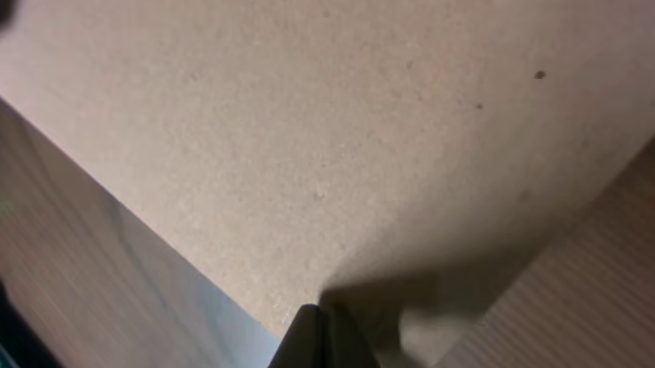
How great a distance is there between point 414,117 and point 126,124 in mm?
74

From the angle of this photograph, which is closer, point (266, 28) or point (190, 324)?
point (266, 28)

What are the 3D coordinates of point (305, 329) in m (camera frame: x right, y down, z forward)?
(-0.004, 0.028, 0.080)

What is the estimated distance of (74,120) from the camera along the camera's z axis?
0.373 feet

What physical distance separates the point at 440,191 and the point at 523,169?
0.052 feet

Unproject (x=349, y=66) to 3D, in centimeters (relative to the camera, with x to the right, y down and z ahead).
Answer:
(0.5, -2.4, 8.6)

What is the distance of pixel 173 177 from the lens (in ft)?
0.35

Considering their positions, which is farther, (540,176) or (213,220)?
(213,220)

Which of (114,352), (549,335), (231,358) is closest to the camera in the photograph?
(549,335)

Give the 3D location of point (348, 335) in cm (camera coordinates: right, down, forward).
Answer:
(0.4, 2.9, 7.8)

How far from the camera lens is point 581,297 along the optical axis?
0.17 metres

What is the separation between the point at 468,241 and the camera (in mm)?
84

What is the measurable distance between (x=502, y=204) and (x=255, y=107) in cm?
5.6

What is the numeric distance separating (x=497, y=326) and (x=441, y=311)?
113 millimetres

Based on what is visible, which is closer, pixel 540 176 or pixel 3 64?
pixel 540 176

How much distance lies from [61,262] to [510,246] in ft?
1.02

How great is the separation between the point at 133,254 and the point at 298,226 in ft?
0.67

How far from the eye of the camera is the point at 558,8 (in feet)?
0.24

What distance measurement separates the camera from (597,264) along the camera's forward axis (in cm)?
16.4

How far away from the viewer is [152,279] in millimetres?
258

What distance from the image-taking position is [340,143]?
0.09 m

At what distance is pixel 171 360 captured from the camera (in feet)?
0.88

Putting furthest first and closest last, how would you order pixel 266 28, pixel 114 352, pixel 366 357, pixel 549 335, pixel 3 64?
pixel 114 352, pixel 549 335, pixel 3 64, pixel 266 28, pixel 366 357
